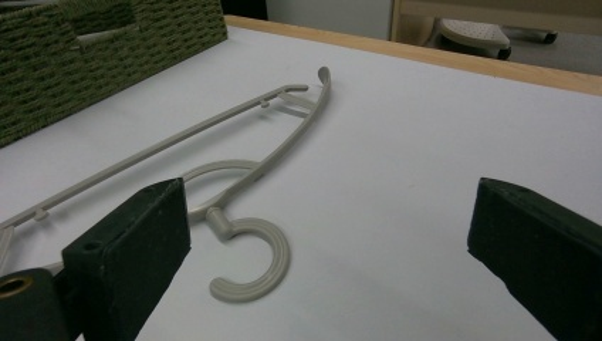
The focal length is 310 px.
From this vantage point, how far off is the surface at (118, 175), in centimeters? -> 30.3
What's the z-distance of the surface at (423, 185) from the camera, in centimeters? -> 25.6
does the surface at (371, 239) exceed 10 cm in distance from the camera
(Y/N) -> Y
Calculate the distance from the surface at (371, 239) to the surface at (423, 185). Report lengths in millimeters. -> 71
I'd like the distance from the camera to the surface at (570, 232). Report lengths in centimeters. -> 6.4
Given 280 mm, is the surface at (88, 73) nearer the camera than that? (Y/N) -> N
